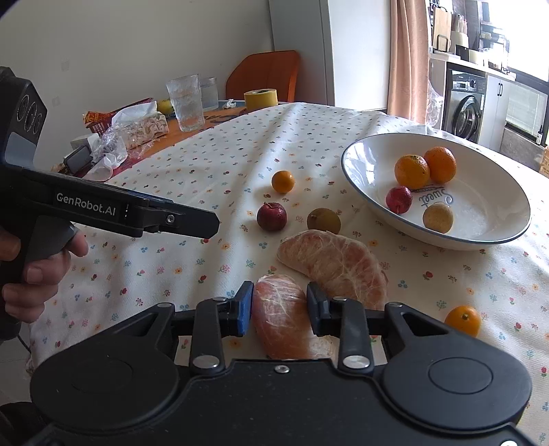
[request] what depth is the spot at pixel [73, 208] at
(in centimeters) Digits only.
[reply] 9.1
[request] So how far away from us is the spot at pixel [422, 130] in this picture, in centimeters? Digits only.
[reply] 40.7
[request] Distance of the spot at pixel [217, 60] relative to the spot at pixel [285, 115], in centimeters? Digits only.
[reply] 99.8
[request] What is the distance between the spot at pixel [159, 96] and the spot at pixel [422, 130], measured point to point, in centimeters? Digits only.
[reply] 124.5
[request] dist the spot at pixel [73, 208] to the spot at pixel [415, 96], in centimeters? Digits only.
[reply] 137.7
